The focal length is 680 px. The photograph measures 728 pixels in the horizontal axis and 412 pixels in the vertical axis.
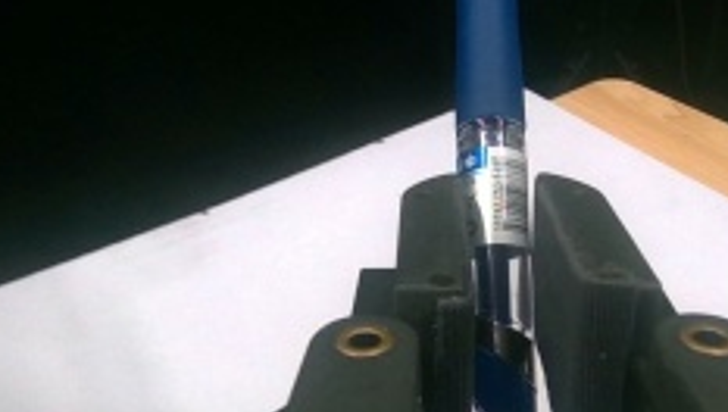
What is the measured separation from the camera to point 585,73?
1386mm

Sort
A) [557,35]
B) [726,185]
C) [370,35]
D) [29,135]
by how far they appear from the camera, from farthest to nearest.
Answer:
1. [557,35]
2. [370,35]
3. [29,135]
4. [726,185]

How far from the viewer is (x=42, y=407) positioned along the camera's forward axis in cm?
31.8

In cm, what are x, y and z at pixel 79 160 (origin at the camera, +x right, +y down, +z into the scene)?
(-34.5, -5.6, 86.2)

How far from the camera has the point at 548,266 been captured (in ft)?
0.277

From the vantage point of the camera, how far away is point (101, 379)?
32.7 cm

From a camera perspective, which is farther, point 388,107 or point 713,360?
point 388,107

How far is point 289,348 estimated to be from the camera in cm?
32.7

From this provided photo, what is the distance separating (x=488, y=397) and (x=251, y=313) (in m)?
0.274

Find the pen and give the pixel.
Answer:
(488, 79)

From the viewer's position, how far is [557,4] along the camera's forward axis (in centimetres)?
128.3

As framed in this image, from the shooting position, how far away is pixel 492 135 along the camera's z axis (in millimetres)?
93

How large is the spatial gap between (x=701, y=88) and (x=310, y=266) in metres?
1.331

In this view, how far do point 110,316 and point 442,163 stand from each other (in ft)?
0.700

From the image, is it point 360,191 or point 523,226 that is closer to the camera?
point 523,226

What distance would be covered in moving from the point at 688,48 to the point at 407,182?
1185 mm

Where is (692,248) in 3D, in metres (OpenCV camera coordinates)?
(0.173, 0.022, 0.343)

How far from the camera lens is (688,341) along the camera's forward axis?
0.216ft
